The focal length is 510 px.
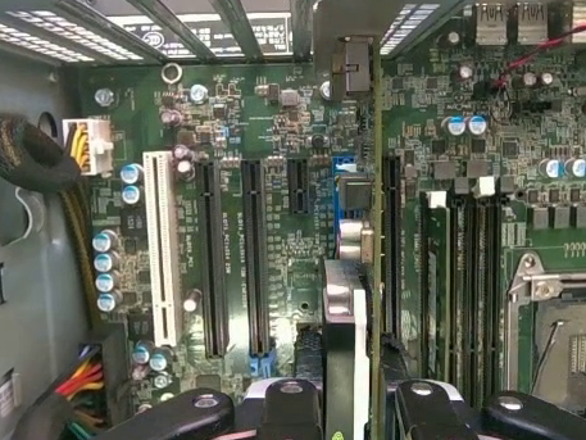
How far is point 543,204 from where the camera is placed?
0.23 meters

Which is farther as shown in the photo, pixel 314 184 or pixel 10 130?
pixel 314 184

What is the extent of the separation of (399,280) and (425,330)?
0.03 m

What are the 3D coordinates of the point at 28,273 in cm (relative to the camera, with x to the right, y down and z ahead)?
(-10.0, 2.0, 19.9)

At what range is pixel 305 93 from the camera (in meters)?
0.23

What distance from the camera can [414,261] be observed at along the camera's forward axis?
234 mm

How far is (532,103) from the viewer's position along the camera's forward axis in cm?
21.2

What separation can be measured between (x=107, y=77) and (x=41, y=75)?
0.03 meters

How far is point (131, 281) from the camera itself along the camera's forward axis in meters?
0.24

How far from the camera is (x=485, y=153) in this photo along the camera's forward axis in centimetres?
22.7

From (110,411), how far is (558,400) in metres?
0.21

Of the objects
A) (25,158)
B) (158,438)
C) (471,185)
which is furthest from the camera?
(471,185)

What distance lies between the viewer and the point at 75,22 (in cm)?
14.5

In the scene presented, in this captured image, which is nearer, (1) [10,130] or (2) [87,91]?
(1) [10,130]

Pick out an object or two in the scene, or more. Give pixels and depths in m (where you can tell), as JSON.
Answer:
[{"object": "green motherboard", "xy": [260, 136], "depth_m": 0.228}, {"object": "gpu", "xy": [348, 317]}]

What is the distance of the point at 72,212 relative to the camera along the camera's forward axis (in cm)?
22.4

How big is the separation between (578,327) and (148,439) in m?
0.22

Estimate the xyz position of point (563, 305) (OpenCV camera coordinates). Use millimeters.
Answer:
(130, 41, 236)
